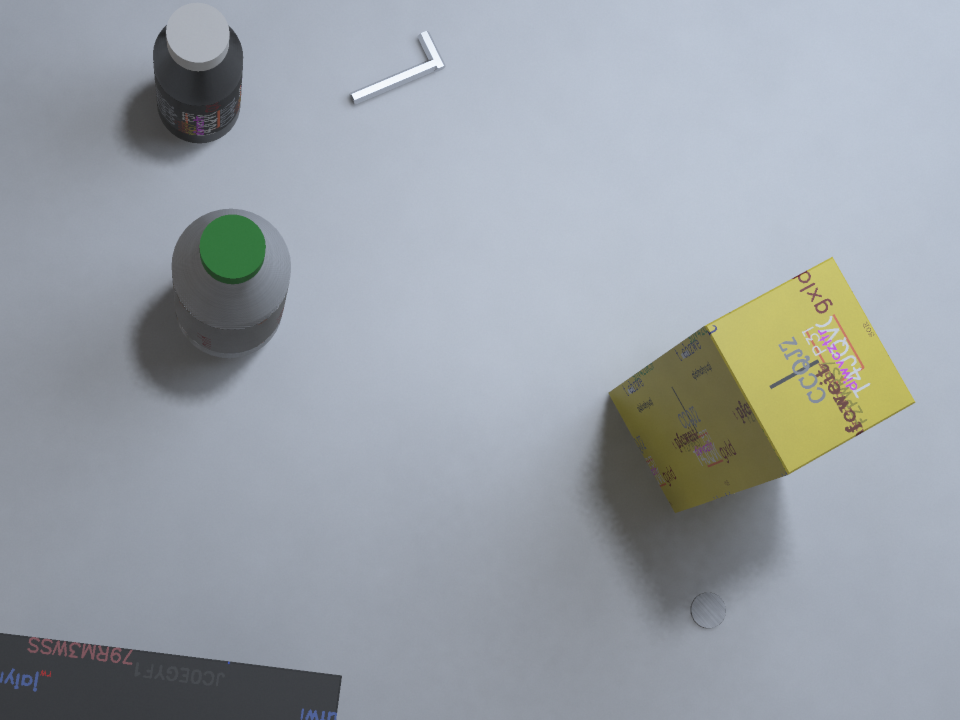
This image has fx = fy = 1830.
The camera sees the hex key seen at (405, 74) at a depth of 99.8 centimetres.
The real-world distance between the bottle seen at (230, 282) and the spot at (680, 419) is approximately 22.9 centimetres.
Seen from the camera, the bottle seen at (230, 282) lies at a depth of 84.0 centimetres.
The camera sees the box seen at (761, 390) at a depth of 79.7 centimetres.
